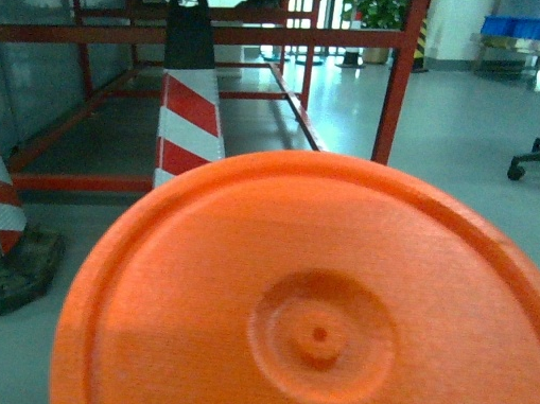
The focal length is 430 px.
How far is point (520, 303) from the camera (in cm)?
7.6
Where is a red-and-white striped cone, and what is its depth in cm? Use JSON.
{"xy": [190, 130], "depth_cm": 91.8}
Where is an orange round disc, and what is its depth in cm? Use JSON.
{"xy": [296, 325], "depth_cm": 7.5}
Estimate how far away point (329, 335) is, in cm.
7.3
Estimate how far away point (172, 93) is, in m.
0.885
